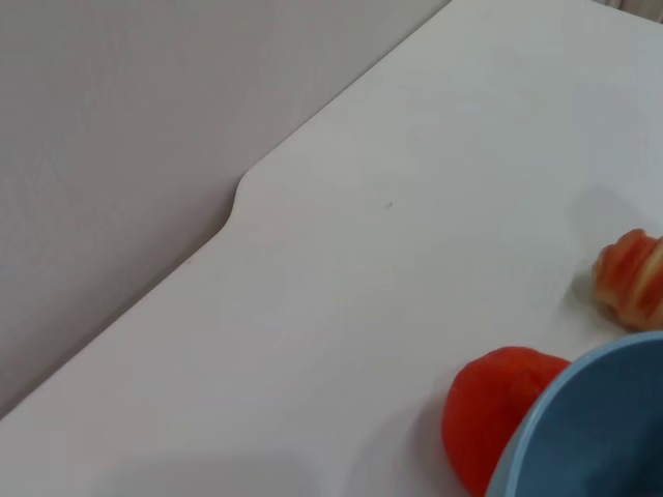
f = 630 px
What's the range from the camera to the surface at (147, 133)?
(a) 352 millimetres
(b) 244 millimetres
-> a
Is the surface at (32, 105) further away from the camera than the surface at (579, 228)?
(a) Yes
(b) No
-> b
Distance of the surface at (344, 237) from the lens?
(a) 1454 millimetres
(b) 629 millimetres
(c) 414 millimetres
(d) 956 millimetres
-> c
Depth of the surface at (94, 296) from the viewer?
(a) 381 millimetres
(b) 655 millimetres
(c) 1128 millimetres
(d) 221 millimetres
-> a
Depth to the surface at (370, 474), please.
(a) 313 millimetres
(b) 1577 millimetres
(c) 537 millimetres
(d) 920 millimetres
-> a
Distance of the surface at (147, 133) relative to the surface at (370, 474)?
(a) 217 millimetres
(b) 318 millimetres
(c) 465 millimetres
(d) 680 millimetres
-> a
